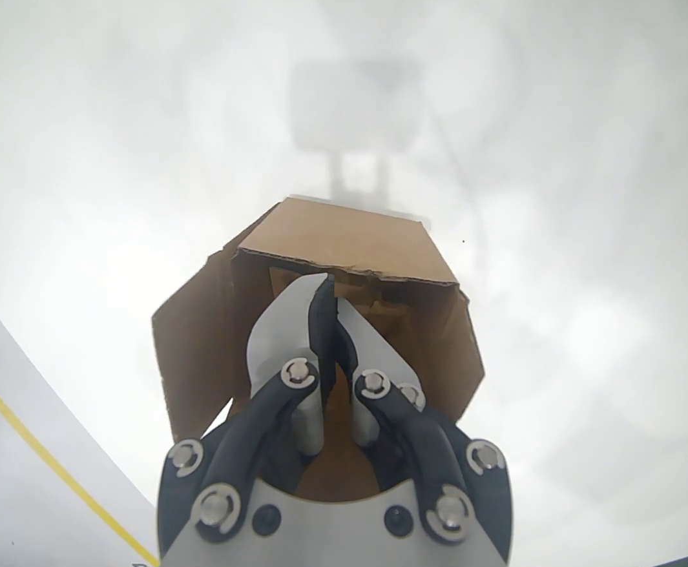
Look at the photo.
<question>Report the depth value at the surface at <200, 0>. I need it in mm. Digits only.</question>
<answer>155</answer>
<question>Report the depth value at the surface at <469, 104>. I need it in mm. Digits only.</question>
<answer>168</answer>
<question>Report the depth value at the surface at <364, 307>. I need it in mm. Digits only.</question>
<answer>202</answer>
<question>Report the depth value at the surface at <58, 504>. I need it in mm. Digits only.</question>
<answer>1471</answer>
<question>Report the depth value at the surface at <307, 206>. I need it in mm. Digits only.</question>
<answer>174</answer>
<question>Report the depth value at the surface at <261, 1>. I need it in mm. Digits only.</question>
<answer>155</answer>
